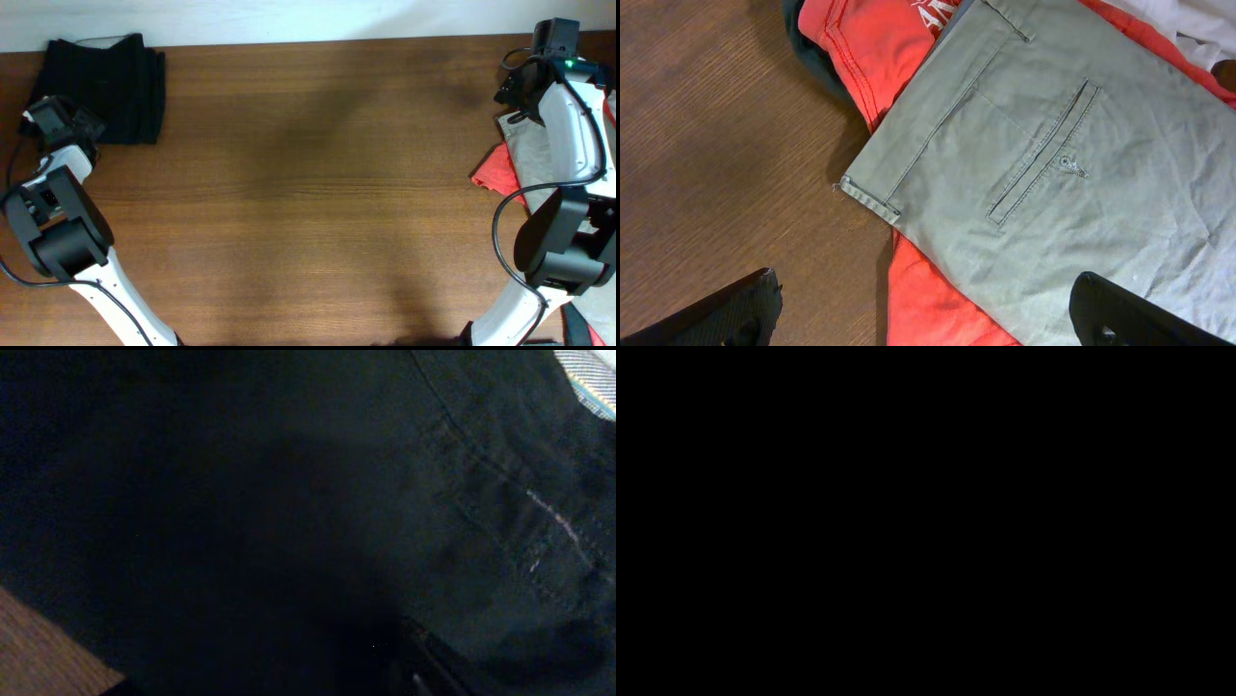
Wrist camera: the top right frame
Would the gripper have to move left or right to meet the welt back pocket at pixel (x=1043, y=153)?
Right

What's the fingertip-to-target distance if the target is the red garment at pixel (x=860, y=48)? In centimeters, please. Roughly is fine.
17 centimeters

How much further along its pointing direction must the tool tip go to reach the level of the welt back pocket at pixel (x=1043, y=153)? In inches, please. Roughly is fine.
6 inches

